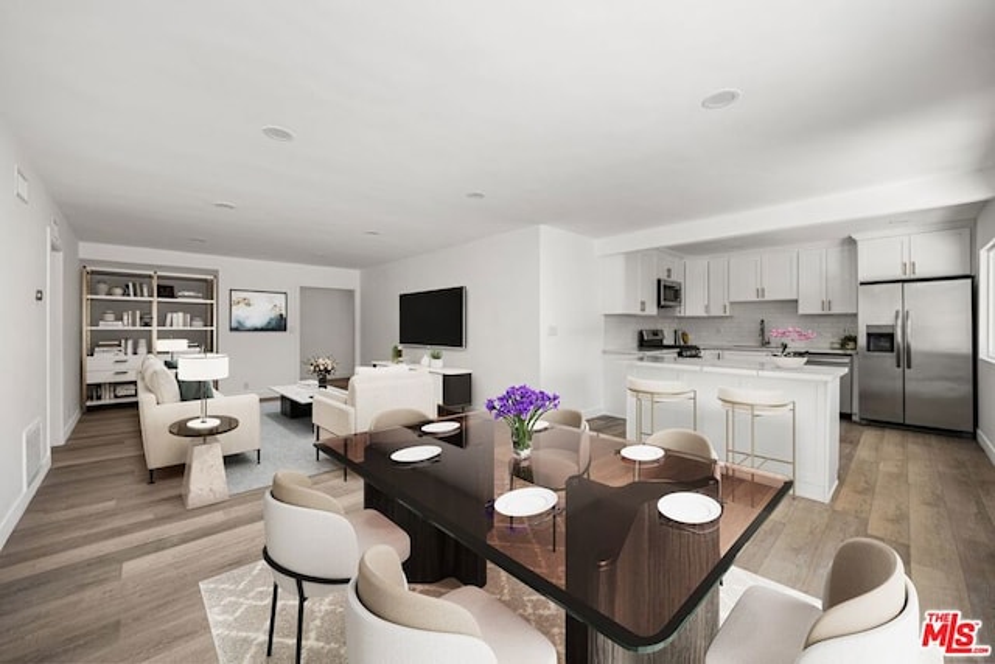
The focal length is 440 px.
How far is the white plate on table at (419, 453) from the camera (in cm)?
190.3
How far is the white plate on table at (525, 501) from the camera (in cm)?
139.6
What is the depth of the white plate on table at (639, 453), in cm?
188.4
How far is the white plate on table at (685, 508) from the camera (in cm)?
134.0
